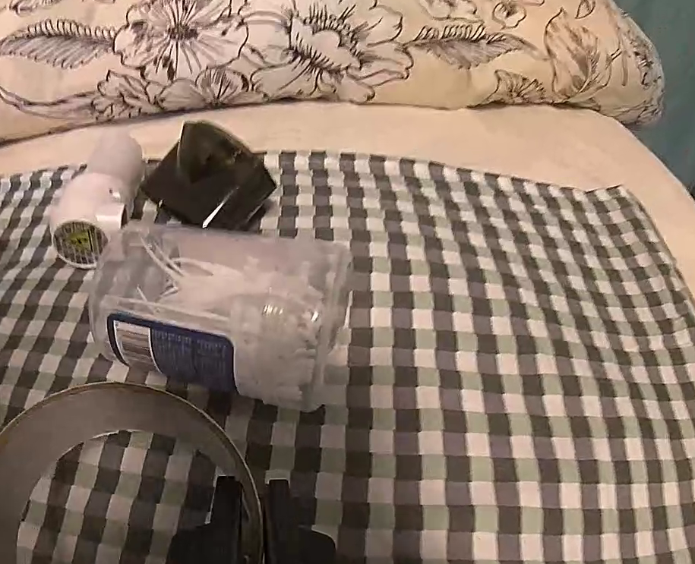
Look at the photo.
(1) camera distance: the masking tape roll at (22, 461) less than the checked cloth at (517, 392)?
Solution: Yes.
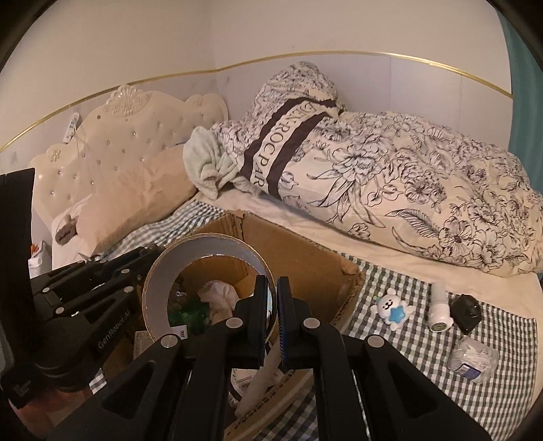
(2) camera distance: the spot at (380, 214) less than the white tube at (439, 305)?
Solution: No.
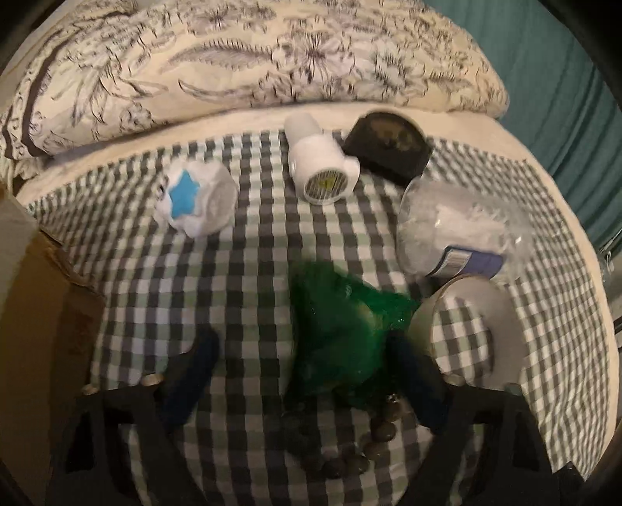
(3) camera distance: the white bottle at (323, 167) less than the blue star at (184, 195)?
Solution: No.
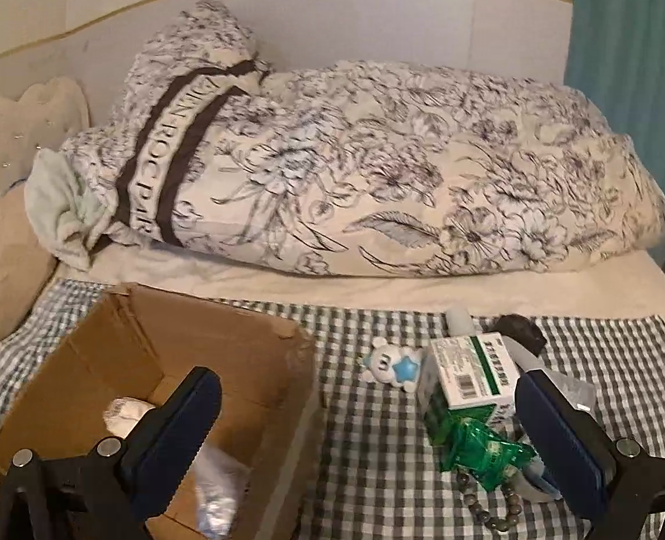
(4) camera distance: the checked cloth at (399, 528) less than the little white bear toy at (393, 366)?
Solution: Yes.
